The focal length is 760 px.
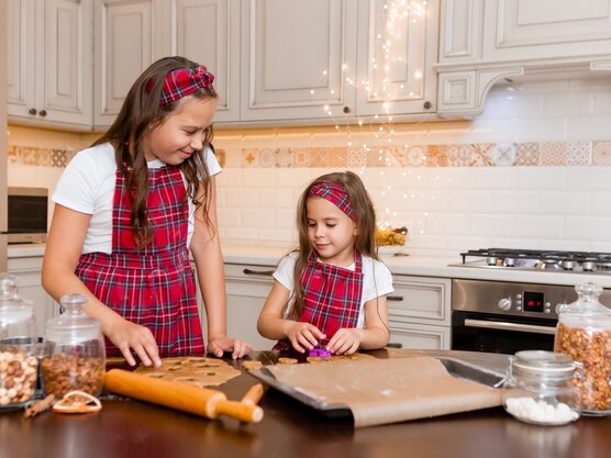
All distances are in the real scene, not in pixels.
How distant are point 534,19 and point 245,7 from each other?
1.36 m

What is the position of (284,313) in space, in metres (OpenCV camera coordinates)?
(-0.06, 0.23, 2.10)

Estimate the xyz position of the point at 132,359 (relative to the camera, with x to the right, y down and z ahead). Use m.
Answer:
(-0.30, 0.23, 1.34)

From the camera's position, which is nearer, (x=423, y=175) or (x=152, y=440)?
(x=152, y=440)

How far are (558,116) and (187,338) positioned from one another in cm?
204

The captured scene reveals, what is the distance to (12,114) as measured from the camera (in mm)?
3657

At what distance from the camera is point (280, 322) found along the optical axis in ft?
6.22

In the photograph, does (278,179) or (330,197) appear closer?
(330,197)

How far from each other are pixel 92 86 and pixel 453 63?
1977 mm

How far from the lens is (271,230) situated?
3.90 m

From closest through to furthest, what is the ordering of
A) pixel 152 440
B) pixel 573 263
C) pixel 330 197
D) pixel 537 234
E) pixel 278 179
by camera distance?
pixel 152 440, pixel 330 197, pixel 573 263, pixel 537 234, pixel 278 179

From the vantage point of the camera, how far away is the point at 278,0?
3516 mm

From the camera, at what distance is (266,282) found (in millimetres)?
3315

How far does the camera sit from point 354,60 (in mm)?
3335

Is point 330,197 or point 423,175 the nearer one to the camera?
point 330,197

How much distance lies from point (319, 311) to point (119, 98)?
7.62ft

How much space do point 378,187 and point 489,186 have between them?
528 mm

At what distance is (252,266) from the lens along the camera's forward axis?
334 cm

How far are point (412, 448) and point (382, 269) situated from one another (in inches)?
45.3

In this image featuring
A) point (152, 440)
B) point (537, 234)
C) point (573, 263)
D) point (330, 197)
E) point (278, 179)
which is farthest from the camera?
point (278, 179)

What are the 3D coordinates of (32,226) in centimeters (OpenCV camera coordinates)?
(-133, -1, 373)

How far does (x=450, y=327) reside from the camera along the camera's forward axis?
9.45 ft

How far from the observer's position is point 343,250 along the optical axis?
213 cm
